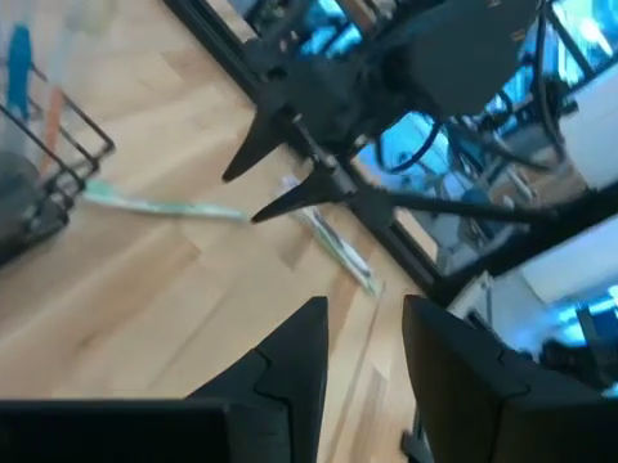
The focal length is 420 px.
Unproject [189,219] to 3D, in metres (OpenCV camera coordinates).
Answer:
(-0.117, -0.012, 0.420)

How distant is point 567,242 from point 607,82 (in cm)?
377.5

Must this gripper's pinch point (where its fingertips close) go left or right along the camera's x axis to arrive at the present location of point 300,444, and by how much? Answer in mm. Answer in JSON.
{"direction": "left", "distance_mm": 18}

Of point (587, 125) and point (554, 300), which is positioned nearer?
point (587, 125)

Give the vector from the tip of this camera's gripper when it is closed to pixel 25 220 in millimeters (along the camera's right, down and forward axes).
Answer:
(-187, -27, 151)

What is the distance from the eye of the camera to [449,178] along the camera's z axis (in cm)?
335.9

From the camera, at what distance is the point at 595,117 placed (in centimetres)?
349.7

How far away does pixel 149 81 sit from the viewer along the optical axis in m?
0.493

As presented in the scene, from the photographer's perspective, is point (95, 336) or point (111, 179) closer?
point (95, 336)

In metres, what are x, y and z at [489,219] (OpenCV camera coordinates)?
(0.265, -0.018, 0.594)

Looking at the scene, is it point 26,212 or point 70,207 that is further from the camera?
point 70,207

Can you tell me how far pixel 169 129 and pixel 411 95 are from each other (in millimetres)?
296

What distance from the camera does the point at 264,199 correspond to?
20.56 inches

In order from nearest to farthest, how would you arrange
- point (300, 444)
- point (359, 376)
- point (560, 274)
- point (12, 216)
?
point (300, 444) < point (12, 216) < point (359, 376) < point (560, 274)

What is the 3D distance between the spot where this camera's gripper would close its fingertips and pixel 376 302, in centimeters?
48.1

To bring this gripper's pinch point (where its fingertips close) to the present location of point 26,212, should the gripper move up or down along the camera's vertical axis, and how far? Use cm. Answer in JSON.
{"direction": "up", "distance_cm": 3.0}

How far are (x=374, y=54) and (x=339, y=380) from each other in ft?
1.053

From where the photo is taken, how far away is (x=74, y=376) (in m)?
0.277

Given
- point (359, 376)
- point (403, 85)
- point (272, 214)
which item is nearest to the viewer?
point (403, 85)

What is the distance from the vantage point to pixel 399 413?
482 millimetres

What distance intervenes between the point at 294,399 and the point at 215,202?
0.418m

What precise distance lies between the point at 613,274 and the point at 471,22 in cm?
452.4

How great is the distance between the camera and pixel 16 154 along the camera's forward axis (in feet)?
0.760

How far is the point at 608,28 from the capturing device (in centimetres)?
326.5

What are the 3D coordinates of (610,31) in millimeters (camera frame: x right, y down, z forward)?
(2475, -1642, 3260)

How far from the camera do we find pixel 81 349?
0.950ft

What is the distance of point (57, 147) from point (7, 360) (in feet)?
0.433
